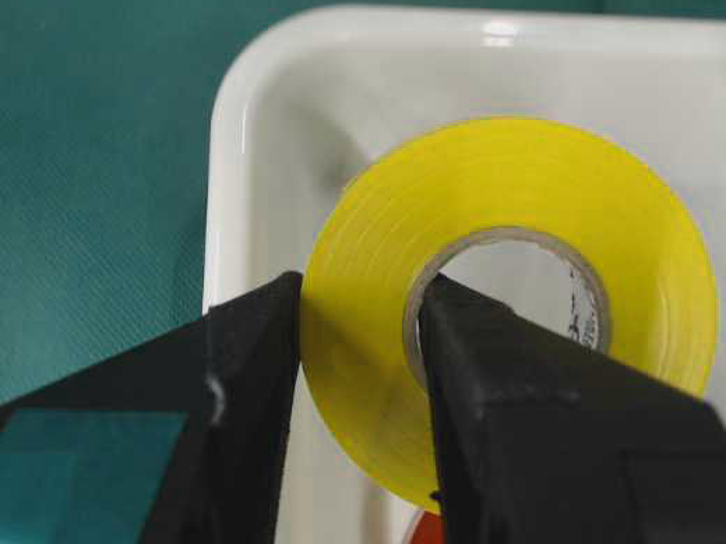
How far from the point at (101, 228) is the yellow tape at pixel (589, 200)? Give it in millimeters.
136 mm

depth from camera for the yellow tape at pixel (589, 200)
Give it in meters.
0.130 m

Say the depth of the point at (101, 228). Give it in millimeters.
226 mm

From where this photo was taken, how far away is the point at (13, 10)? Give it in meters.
0.244 m

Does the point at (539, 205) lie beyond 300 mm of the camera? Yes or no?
No

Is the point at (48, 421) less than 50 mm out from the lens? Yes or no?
No

